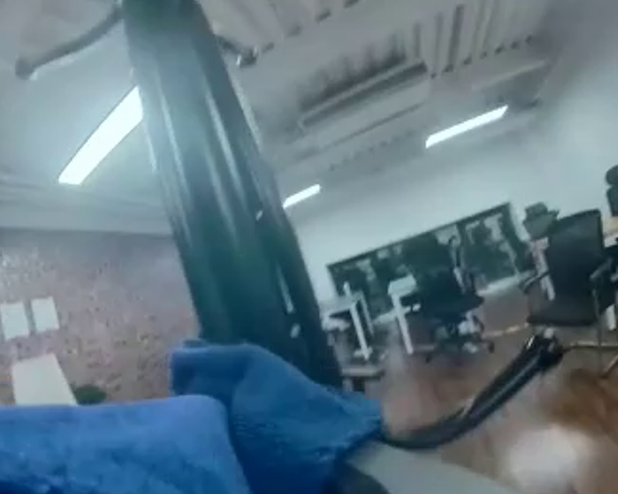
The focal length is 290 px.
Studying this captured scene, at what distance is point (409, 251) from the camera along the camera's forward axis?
10.392 feet

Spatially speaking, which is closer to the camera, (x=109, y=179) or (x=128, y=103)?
(x=128, y=103)

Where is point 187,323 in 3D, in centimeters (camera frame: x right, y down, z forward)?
(-163.4, 105.8, 359.3)

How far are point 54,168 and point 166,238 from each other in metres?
1.840

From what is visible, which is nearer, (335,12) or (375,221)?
(335,12)

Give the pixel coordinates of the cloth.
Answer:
[124,485]

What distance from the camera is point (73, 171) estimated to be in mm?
1606

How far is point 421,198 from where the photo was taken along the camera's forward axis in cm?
483.5

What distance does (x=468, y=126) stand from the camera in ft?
11.869

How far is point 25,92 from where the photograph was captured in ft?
4.238

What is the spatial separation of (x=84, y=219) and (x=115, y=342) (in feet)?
4.601

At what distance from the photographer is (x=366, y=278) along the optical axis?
5204mm

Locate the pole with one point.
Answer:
(200,154)

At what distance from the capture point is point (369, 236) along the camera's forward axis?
5.098m

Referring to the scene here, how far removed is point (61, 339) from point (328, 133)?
11.463ft

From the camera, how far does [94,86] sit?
1637mm

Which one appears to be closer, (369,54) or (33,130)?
(33,130)

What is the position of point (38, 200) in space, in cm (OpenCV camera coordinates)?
(-244.0, -49.8, 191.5)

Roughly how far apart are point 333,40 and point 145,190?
2.697 meters
